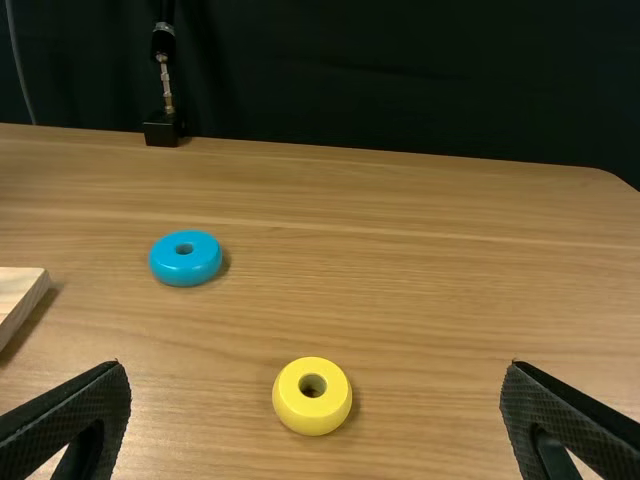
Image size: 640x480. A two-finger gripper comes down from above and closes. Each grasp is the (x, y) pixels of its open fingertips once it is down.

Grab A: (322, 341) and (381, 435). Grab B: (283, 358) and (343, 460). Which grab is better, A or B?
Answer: B

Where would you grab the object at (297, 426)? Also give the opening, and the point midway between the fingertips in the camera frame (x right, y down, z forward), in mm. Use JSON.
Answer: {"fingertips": [[256, 396], [366, 410]], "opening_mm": 70, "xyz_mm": [-2, 102, 244]}

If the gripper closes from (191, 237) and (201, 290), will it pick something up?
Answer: Yes

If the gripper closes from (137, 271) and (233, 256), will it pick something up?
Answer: Yes

